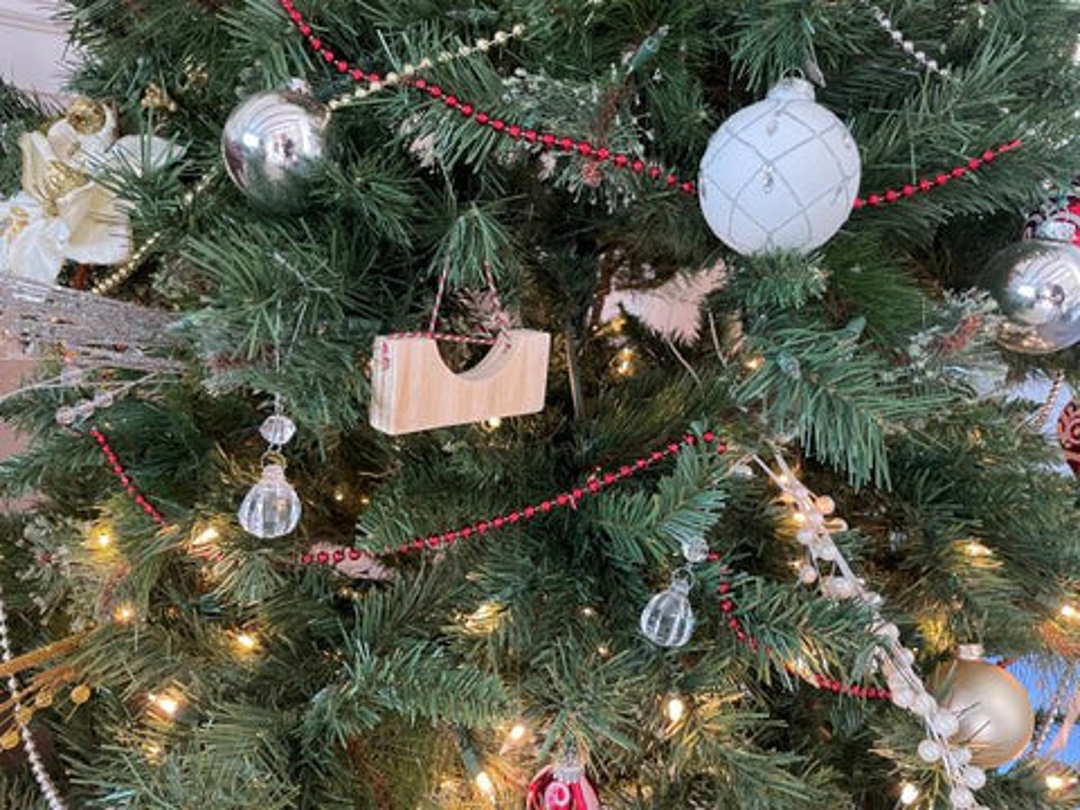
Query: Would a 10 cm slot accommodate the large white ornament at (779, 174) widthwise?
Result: Yes.
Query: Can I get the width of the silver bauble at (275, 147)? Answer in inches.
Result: 2.3 in.
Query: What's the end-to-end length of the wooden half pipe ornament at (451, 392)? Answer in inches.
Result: 3.5 in.
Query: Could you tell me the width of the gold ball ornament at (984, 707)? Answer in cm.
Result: 6.7 cm.
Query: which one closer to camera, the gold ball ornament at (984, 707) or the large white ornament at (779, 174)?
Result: The large white ornament.
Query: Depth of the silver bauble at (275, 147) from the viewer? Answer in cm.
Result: 59.7 cm.
